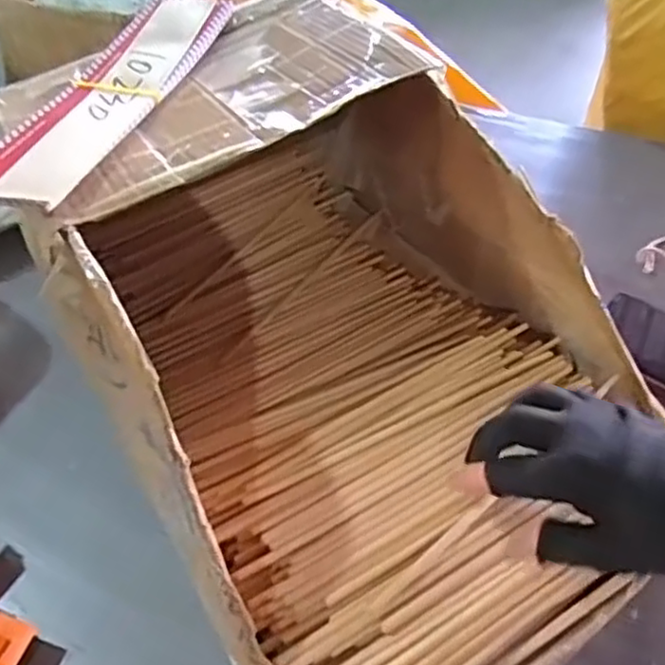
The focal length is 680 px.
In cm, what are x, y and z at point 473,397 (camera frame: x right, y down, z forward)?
(9.6, 4.3, 46.7)

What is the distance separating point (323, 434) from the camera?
0.467m

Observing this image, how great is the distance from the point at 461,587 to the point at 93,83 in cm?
42.0

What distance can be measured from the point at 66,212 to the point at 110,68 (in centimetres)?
17.5

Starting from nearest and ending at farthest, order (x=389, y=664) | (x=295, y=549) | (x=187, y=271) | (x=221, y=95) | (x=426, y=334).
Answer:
1. (x=389, y=664)
2. (x=295, y=549)
3. (x=221, y=95)
4. (x=426, y=334)
5. (x=187, y=271)

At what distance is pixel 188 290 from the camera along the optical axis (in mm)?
594

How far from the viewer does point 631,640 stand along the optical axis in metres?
0.414

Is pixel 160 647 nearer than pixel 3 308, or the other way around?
pixel 160 647

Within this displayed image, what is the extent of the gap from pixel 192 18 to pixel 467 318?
33.3cm

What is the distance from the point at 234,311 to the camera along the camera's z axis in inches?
23.05

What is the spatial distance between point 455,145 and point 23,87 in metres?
0.334

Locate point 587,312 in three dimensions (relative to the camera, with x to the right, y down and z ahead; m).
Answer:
(0.181, -0.015, 0.482)

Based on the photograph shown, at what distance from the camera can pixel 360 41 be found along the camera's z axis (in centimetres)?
48.8

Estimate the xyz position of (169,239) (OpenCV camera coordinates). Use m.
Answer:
(-0.150, -0.086, 0.617)

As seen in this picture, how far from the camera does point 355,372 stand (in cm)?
51.1

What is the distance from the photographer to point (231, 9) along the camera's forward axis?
1.825 ft

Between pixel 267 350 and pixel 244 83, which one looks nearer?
pixel 244 83

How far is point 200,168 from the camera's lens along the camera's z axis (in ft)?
1.358

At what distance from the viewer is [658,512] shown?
34.4cm

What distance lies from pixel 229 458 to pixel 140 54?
1.034 ft

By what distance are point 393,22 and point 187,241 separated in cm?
76.1

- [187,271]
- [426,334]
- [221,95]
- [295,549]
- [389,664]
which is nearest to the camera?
[389,664]

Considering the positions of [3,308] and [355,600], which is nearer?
[355,600]
